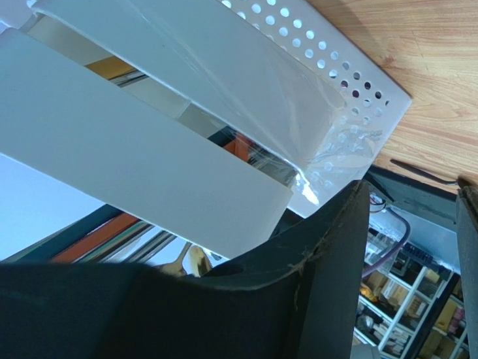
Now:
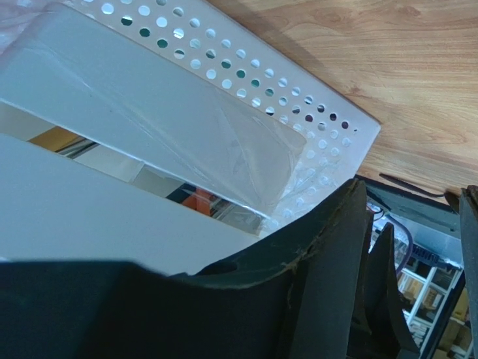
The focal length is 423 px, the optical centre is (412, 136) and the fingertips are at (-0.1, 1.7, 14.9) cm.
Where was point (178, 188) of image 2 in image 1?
[221, 130]
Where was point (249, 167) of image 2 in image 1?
[290, 120]
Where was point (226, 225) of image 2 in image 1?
[265, 176]
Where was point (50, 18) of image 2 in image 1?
out of view
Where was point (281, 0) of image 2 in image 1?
out of view
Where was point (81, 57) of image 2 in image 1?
out of view
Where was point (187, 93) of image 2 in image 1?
[237, 39]
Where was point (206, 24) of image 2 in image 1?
out of view
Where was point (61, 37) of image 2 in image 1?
out of view
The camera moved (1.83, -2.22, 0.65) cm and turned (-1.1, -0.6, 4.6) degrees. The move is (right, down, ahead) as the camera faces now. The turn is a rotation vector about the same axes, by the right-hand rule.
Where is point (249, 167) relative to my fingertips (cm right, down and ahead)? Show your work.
Same point in image 1: (290, 120)
Lens distortion: small
Without the rotation = (290, 120) rotated by (1.1, 0.6, -4.6) degrees = (293, 122)
Disparity in y = 122 - 167 = -45 px
Pixels from centre = 122 - 136 = -14 px
Depth = (focal length * move down - pixels from centre * move ahead) / disparity = (423 * (-2.22) - (-14) * 0.65) / (-45) = (-939.06 - (-9.1)) / (-45) = -929.96 / (-45) = 20.7 cm
Right of the camera = (x - centre x) * depth / focal length = (249 - 412) * 20.7 / 423 = -8.0 cm
Down from the camera = (y - centre y) * depth / focal length = (167 - 136) * 20.7 / 423 = 1.5 cm
Offset = (right, down, depth) - fingertips = (-8.0, 1.5, 20.7) - (-0.1, 1.7, 14.9) = (-7.9, -0.2, 5.8) cm
Between the fingers? no
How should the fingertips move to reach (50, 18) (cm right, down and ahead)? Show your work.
Same point in image 1: out of view, so can't triangulate
Estimated depth ≈ 17.1 cm
Right of the camera ≈ -14.9 cm
Down from the camera ≈ -4.8 cm
Offset = (right, down, depth) - fingertips = (-14.9, -4.8, 17.1) - (-0.1, 1.7, 14.9) = (-14.8, -6.5, 2.2) cm
Between the fingers? no
